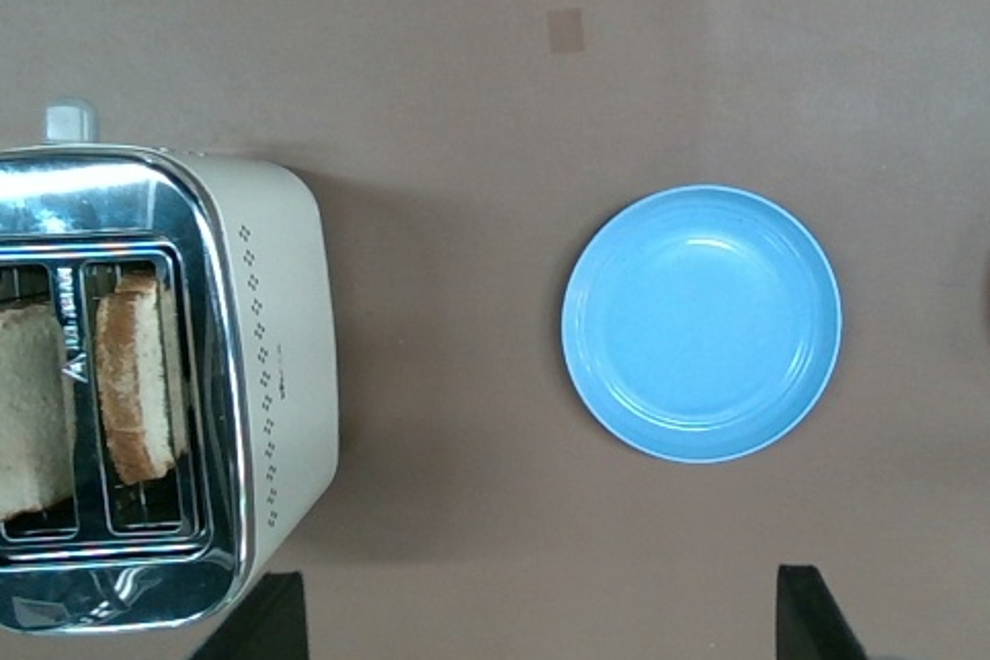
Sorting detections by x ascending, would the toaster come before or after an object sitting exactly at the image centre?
before
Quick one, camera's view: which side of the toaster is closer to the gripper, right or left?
right
